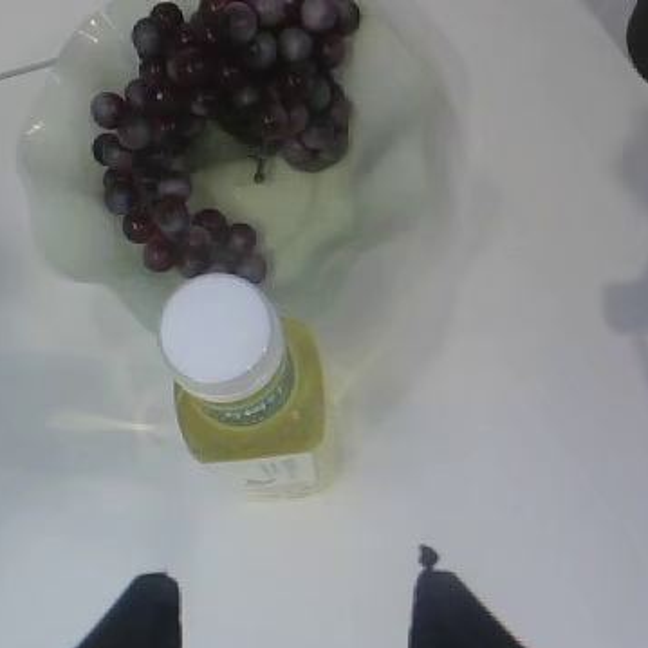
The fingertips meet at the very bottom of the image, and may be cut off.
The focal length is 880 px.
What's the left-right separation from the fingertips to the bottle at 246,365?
1.3cm to the left.
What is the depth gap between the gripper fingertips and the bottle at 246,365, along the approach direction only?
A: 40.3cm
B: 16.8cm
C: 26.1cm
B: 16.8cm
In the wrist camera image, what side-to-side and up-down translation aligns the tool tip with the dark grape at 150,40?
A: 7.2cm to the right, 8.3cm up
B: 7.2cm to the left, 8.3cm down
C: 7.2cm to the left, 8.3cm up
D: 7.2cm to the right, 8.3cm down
C: 7.2cm to the left, 8.3cm up
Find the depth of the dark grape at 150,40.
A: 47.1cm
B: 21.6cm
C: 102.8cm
A: 47.1cm
